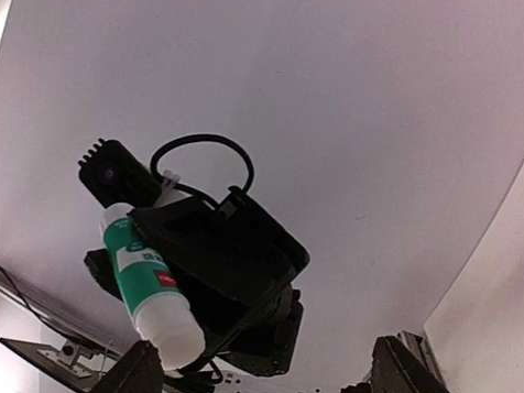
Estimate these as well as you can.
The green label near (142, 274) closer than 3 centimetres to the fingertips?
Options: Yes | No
No

